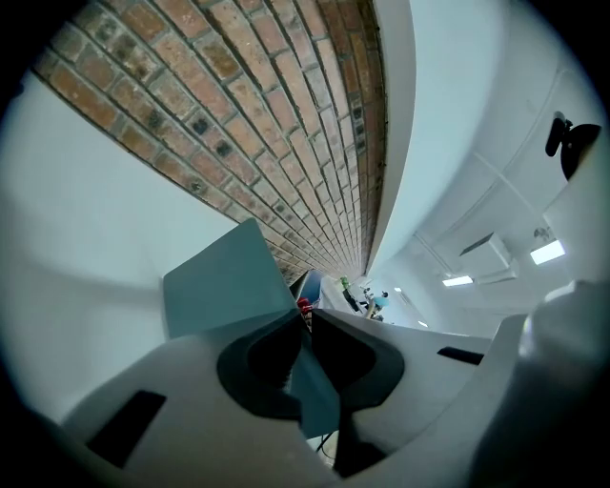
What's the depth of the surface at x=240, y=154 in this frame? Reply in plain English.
0.324 m from the camera.
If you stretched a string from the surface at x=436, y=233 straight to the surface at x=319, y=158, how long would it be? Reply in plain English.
Looks like 3.666 m.
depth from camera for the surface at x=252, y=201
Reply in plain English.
Approximately 0.455 m.
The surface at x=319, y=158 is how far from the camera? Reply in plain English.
Somewhere near 0.463 m.
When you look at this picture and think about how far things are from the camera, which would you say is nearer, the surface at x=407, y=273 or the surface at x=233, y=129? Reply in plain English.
That's the surface at x=233, y=129.
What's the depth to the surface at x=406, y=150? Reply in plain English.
Approximately 0.430 m.
